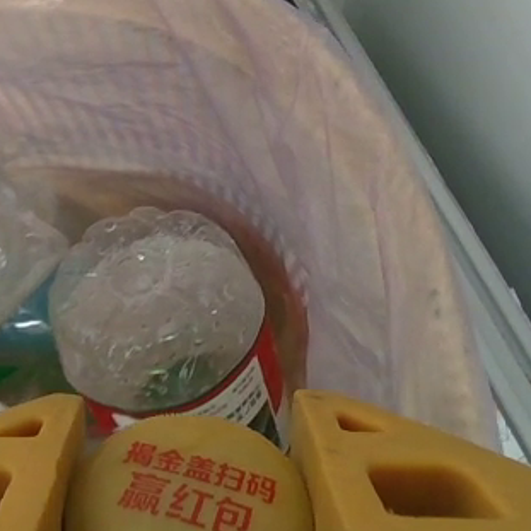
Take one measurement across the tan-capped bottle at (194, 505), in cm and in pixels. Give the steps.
Actual span: about 2.7 cm
Endpoints: (69, 505), (309, 505)
Span in the image = 309 - 69 = 240 px
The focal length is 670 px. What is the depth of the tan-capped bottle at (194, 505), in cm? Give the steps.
Distance from the camera = focal length * actual span / span in the image = 670 * 2.7 / 240 = 7.5 cm
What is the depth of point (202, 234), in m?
0.19
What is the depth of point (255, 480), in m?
0.07
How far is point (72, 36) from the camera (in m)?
0.16
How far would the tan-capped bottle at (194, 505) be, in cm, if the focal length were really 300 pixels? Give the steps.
Distance from the camera = focal length * actual span / span in the image = 300 * 2.7 / 240 = 3.4 cm
